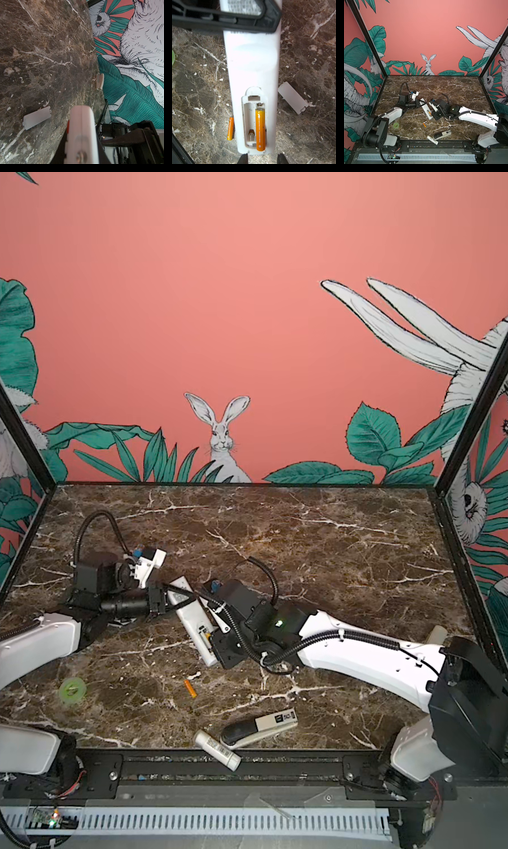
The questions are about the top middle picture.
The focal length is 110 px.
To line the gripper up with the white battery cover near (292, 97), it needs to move six centimetres right.
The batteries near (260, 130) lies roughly three centimetres from the fingertips.
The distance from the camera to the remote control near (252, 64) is ten centimetres.
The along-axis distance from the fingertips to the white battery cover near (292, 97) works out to twelve centimetres.
